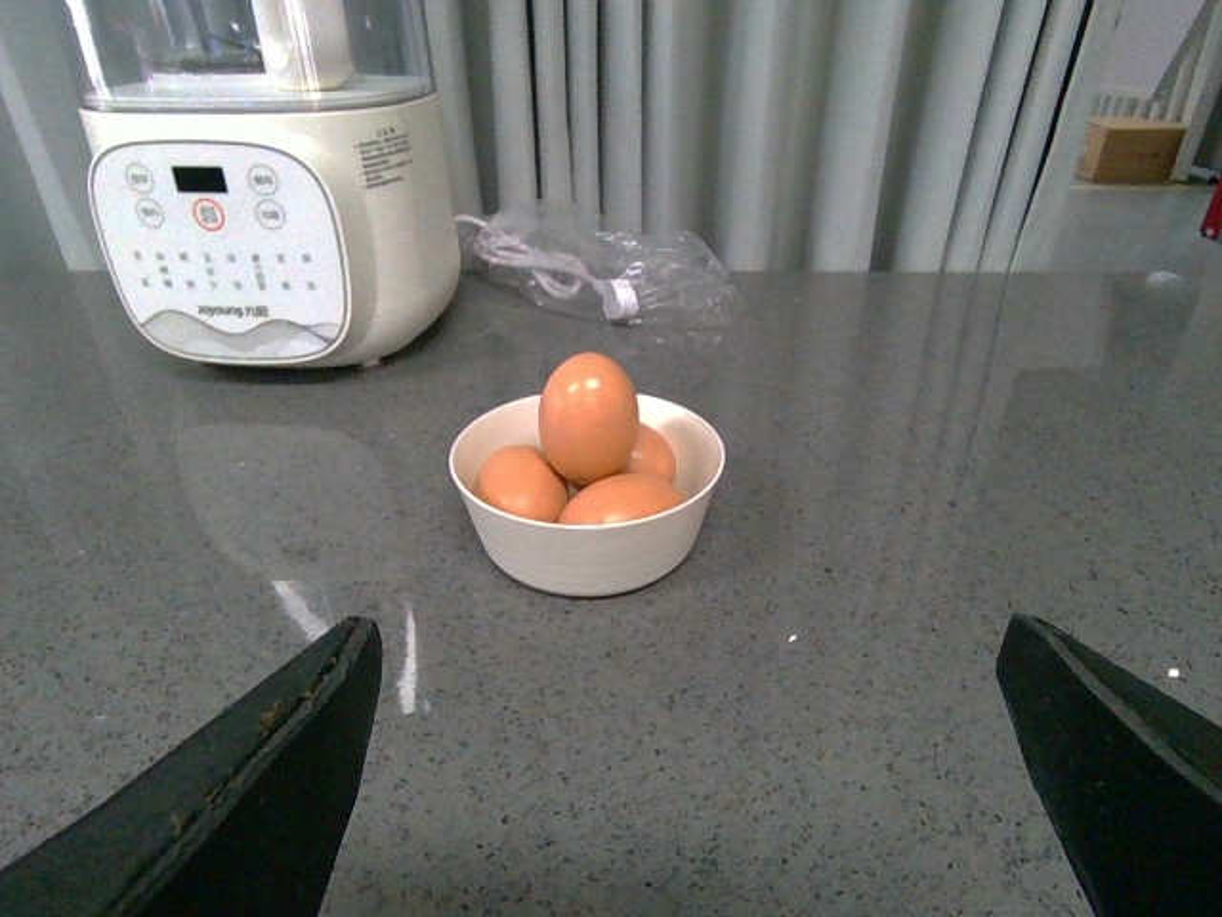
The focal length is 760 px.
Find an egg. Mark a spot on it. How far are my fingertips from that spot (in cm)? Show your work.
Where the fingertips would meet: at (672, 639), depth ~ 10.0 cm
Egg: at (587, 405), depth ~ 31.0 cm
Forward = object depth - fingertip depth = 31.0 - 10.0 = 21.0 cm
Right of the fingertips ~ -1.8 cm
Down from the fingertips ~ -4.8 cm
Distance = sqrt(forward**2 + right**2 + down**2) = sqrt(21.0**2 + (-1.8)**2 + (-4.8)**2) = 21.6 cm
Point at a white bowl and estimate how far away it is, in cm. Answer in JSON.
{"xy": [545, 554], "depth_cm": 29.7}
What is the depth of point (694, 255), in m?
0.601
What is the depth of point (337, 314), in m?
0.463
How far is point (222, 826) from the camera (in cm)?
6.9
